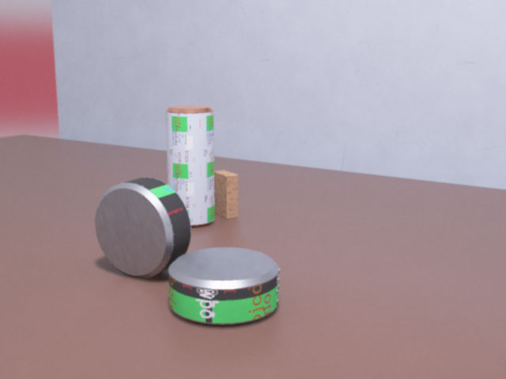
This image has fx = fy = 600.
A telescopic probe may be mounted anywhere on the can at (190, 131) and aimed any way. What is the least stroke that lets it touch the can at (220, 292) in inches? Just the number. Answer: 6.8
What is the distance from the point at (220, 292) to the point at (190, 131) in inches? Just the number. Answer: 10.6
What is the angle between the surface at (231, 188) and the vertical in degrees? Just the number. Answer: 0
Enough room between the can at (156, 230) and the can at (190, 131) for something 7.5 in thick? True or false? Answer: False.
